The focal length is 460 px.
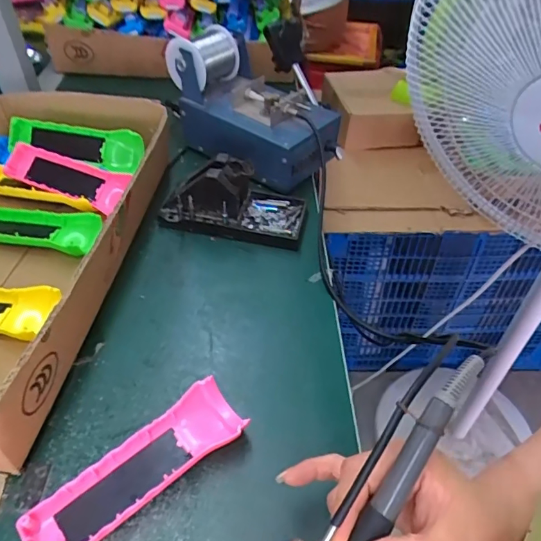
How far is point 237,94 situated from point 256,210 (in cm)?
15.7

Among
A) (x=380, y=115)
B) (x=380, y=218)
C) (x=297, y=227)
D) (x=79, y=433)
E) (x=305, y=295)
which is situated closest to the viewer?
(x=79, y=433)

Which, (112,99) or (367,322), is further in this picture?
(367,322)

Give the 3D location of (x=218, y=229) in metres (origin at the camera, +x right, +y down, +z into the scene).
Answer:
(-0.057, -0.046, 0.509)

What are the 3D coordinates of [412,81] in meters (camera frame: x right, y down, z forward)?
(0.168, -0.223, 0.545)

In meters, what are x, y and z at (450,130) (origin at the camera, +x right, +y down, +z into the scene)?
(0.242, -0.187, 0.620)

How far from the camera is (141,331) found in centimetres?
42.1

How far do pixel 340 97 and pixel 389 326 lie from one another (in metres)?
0.545

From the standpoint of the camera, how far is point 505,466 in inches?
11.39

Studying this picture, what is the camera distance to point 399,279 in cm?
100.4

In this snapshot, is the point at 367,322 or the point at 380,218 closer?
the point at 380,218

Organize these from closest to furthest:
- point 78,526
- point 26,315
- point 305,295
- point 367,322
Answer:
1. point 78,526
2. point 26,315
3. point 305,295
4. point 367,322

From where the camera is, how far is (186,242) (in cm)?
51.0

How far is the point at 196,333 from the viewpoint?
0.424 metres

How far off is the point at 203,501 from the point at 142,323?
0.170 metres

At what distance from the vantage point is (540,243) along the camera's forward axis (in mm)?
567

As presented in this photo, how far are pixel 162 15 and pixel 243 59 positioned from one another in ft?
0.760

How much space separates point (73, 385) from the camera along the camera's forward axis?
377mm

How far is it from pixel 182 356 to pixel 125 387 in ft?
0.173

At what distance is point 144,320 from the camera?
1.411 feet

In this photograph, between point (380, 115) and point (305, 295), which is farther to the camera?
point (380, 115)

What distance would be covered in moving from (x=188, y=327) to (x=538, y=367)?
1.190 meters

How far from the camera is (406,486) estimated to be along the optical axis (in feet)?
0.752
